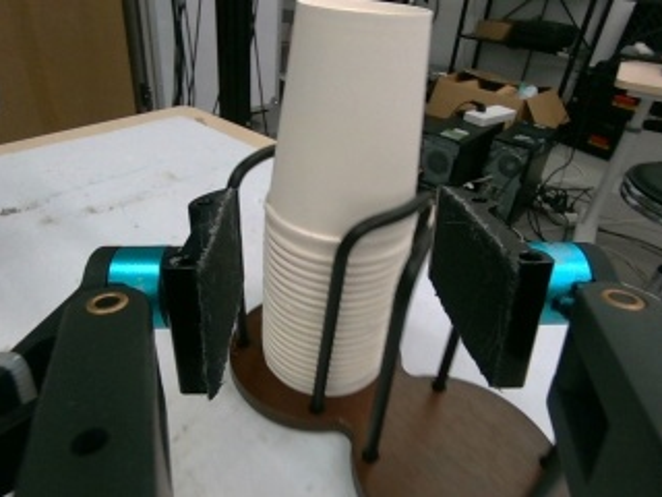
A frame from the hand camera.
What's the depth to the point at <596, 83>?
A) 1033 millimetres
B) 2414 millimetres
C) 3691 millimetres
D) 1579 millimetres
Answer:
B
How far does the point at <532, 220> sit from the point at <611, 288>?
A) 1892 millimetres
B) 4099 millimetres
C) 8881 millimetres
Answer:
A
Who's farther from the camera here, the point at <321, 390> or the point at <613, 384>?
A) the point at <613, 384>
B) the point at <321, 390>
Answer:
B
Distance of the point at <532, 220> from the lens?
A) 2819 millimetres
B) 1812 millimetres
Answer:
B
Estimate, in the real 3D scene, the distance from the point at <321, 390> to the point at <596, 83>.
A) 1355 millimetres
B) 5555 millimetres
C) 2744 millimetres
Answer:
C
